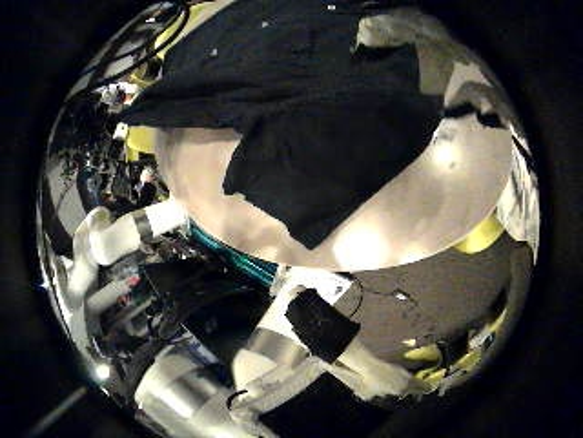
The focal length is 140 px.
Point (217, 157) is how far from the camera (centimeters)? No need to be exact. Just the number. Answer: 18
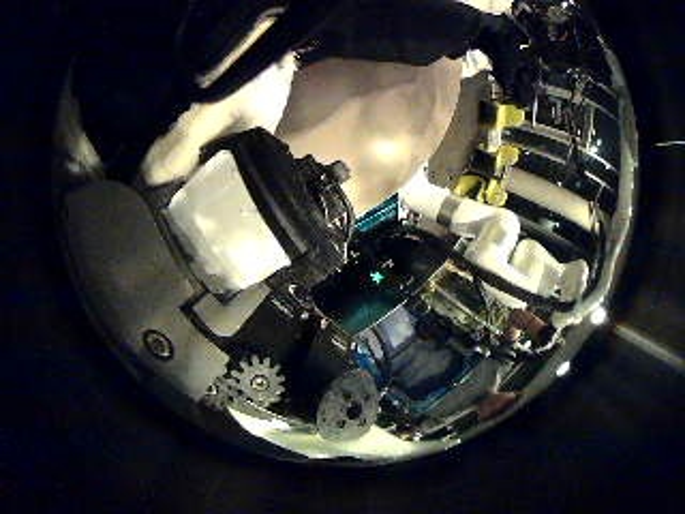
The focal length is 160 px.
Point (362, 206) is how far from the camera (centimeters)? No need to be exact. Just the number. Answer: 31
